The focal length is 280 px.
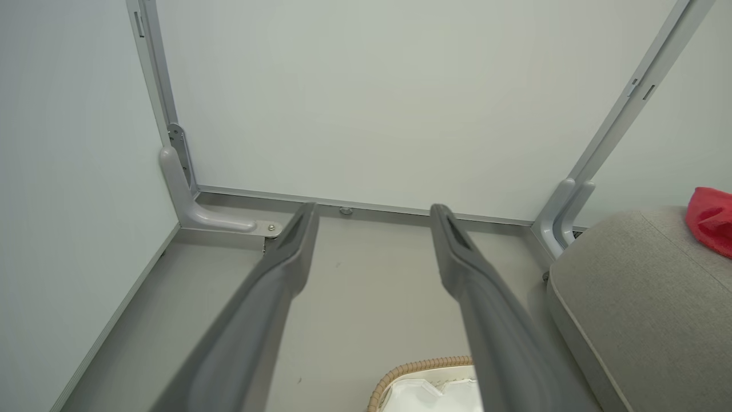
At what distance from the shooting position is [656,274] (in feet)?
1.35

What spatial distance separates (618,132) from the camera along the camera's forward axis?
0.68 m

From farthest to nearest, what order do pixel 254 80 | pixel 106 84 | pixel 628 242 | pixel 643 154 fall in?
1. pixel 643 154
2. pixel 254 80
3. pixel 628 242
4. pixel 106 84

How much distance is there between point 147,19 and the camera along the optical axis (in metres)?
0.51

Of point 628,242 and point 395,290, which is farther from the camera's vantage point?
point 395,290

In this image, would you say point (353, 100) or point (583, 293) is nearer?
point (583, 293)

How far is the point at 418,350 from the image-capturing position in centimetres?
55.4

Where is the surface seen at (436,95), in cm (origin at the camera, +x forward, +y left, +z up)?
(62.6, -15.3, 27.8)

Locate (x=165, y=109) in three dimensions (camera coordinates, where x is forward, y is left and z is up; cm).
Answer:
(62.3, 45.9, 25.3)

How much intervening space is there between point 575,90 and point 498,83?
18.1cm

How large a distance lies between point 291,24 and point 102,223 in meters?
0.47

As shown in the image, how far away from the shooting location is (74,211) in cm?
34.7

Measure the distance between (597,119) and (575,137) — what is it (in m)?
0.06

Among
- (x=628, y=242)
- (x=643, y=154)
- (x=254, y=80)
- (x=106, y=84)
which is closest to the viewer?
(x=106, y=84)

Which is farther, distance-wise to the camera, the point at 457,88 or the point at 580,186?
the point at 580,186

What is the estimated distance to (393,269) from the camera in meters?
0.70

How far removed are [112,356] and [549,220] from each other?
104.9 centimetres

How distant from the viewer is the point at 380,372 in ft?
1.69

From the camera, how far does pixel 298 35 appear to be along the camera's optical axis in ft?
1.80

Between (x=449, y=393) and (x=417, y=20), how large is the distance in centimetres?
65.5

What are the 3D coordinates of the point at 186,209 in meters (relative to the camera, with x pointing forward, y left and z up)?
(0.615, 0.399, 0.024)

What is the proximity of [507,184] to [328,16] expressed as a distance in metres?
0.60

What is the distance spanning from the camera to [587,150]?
715mm
